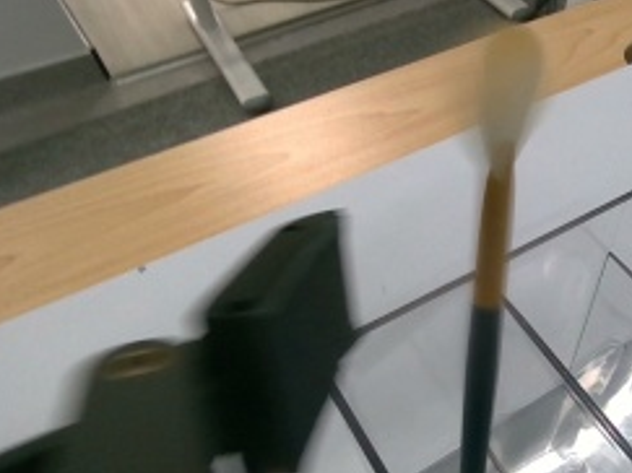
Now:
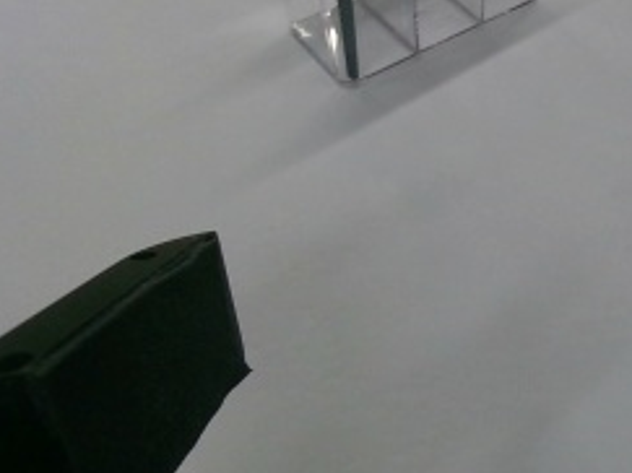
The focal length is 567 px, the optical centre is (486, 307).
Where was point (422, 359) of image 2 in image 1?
out of view
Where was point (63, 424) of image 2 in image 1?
on the gripper
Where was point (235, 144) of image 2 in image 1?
out of view
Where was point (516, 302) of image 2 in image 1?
out of view
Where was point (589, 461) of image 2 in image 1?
out of view
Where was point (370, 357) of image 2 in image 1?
out of view
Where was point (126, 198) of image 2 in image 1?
out of view
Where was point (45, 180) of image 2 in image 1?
out of view
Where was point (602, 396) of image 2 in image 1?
out of view
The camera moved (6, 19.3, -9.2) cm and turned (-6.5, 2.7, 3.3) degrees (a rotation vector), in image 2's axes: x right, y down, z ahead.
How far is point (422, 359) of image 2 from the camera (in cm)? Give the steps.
Same point in image 1: out of view, so can't triangulate
Estimated depth: about 20.9 cm
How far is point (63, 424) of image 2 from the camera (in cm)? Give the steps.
Same point in image 1: it moves with the camera, so can't triangulate
Estimated depth: about 5.6 cm
